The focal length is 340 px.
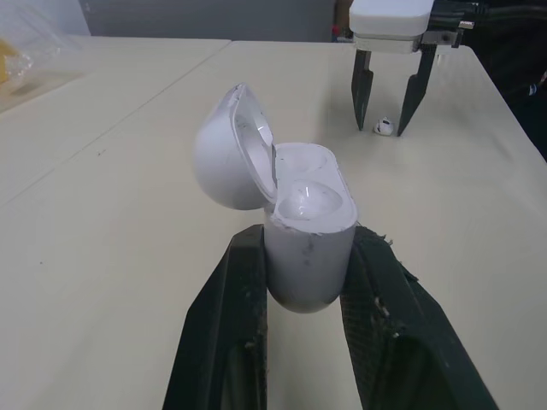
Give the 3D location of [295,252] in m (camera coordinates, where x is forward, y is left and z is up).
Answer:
(0.070, -0.004, -0.010)

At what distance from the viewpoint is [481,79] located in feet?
1.29

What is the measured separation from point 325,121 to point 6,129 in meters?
0.33

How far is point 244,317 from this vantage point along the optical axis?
0.199 ft

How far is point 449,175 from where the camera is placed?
0.25 metres

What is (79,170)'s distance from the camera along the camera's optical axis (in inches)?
10.92

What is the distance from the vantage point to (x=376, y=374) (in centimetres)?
6.4

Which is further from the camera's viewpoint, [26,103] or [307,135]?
[26,103]

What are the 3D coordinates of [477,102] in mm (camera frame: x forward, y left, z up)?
(347, -212, 108)

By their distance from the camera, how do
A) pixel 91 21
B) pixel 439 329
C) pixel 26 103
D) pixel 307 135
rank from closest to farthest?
pixel 439 329 → pixel 307 135 → pixel 26 103 → pixel 91 21

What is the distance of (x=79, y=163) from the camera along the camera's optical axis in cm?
28.6

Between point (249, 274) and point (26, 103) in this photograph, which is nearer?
point (249, 274)

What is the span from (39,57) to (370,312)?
0.52 meters

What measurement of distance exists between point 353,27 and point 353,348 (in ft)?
0.69

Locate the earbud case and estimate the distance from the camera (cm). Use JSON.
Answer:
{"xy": [309, 231], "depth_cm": 6.7}

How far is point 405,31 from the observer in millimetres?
208

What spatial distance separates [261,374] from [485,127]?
331 mm

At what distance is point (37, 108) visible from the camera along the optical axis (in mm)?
382
